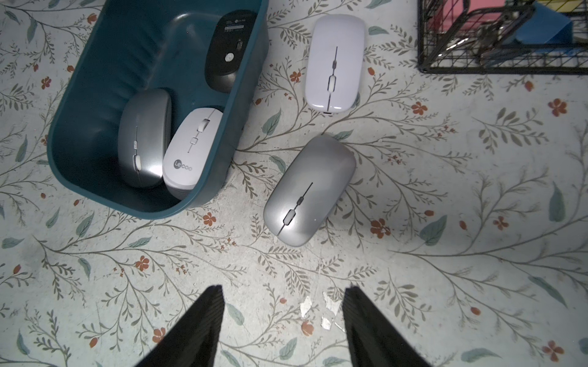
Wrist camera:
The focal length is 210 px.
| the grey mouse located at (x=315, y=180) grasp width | 5.6 cm. |
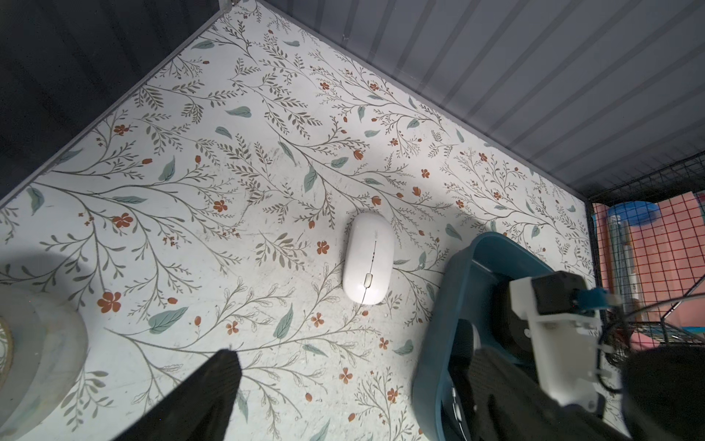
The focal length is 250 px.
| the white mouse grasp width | 5.7 cm. |
